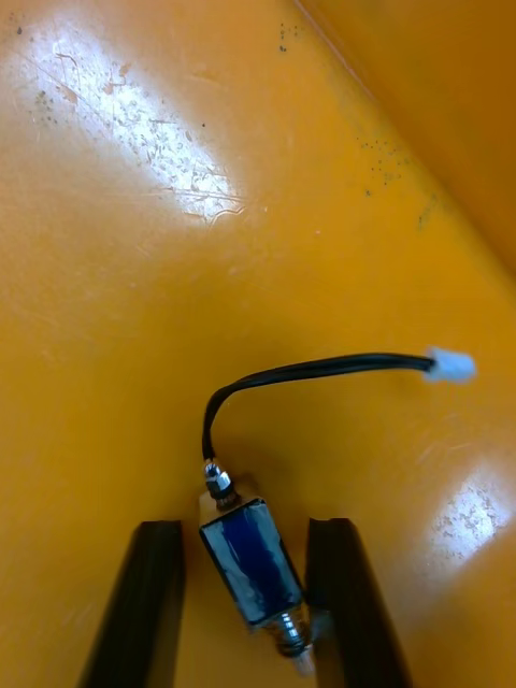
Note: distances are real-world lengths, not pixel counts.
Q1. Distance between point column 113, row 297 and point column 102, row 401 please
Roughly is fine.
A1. 1 inch

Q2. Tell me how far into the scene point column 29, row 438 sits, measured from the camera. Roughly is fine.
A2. 4 inches

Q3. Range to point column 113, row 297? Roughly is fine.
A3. 4 inches

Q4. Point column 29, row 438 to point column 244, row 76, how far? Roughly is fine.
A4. 4 inches

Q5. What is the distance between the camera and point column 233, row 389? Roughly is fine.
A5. 4 inches

